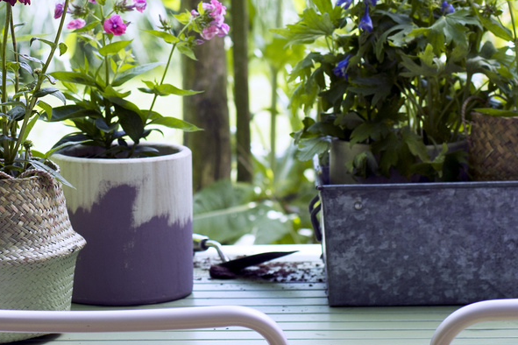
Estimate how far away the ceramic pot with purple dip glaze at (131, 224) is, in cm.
406.1
